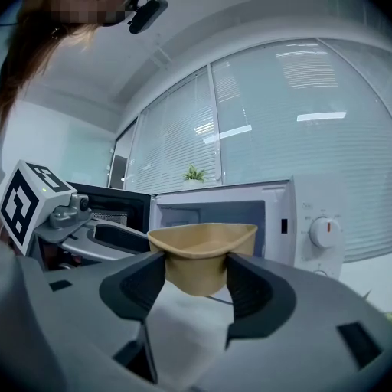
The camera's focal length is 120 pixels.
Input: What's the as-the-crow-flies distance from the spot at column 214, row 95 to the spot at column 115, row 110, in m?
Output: 2.470 meters
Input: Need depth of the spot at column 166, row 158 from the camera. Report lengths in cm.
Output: 82.4 centimeters
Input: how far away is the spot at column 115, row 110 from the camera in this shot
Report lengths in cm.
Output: 183.9 centimeters
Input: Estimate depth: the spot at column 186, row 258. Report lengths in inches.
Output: 3.2 inches
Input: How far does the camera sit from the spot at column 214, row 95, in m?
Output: 0.653 meters
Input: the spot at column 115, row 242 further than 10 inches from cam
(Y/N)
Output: N
